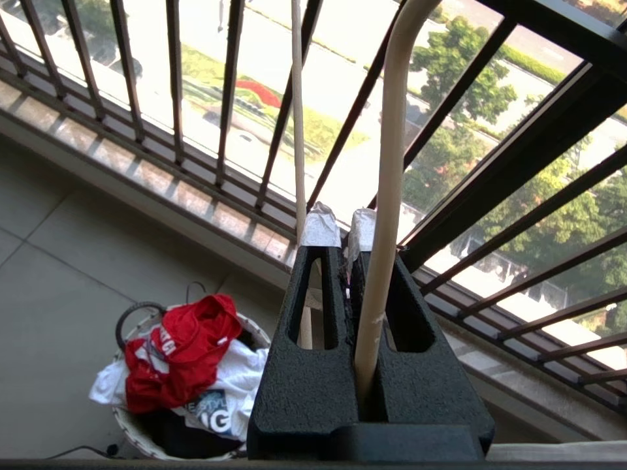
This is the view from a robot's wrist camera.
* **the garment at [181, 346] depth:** 87.6 cm
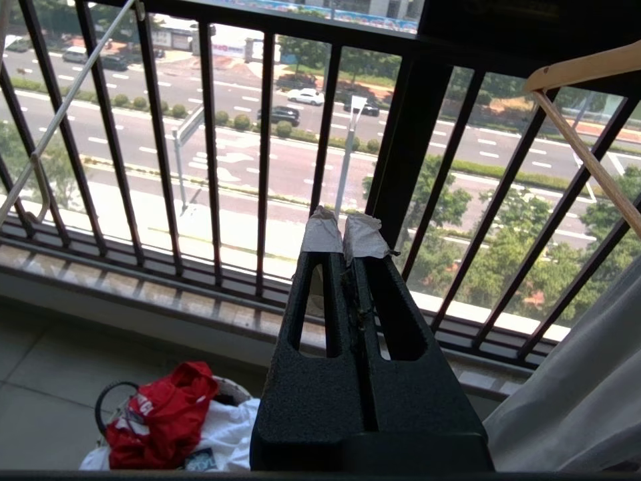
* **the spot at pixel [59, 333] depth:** 147.0 cm
